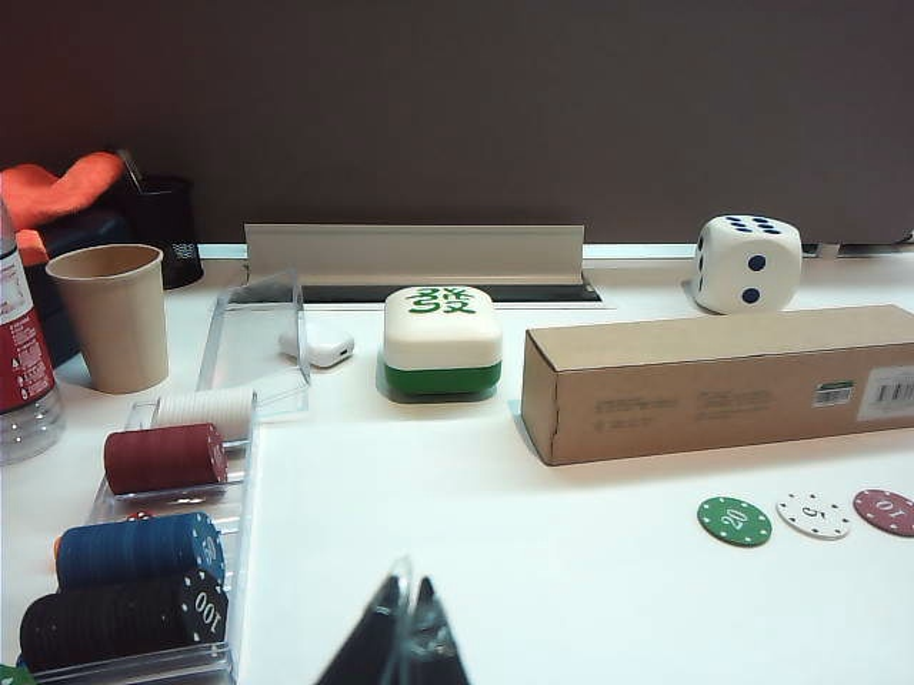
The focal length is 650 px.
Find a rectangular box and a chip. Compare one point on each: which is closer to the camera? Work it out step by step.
Rectangular box: at (721, 380), depth ≈ 40.5 cm
Chip: at (734, 521), depth ≈ 36.1 cm
Compare the depths: 36.1 < 40.5
Closer to the camera: chip
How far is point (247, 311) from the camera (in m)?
0.62
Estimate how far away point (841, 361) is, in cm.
41.8
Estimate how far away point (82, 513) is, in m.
0.36
